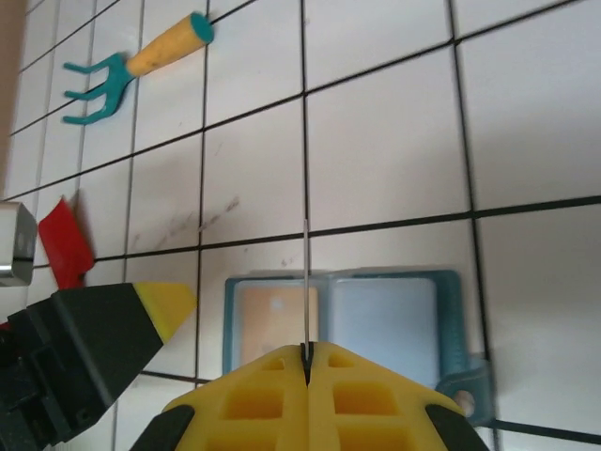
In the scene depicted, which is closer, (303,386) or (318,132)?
(303,386)

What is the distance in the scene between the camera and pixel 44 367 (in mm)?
168

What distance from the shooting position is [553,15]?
0.182 metres

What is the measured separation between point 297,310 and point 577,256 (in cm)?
14.9

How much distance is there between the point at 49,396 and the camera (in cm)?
16.3

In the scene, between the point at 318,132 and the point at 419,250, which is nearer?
the point at 419,250

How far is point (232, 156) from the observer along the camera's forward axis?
0.289 meters

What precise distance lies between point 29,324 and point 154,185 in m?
0.183

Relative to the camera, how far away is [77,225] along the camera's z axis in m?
0.385

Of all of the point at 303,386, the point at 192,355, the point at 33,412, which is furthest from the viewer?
the point at 192,355

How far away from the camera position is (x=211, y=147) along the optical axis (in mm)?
303

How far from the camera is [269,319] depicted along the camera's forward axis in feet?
0.794

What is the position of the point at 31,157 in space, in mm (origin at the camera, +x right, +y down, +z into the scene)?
(-361, -97, 493)

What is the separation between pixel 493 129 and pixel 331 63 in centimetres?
11.7

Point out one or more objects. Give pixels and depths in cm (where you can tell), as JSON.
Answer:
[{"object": "thin credit card", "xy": [307, 283]}, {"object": "tan card", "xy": [270, 317], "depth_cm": 24.2}]

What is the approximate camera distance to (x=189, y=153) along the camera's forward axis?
1.042 ft

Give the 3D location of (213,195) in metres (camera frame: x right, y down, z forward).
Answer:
(-0.068, -0.027, 0.294)

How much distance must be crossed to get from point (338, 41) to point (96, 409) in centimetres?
25.5
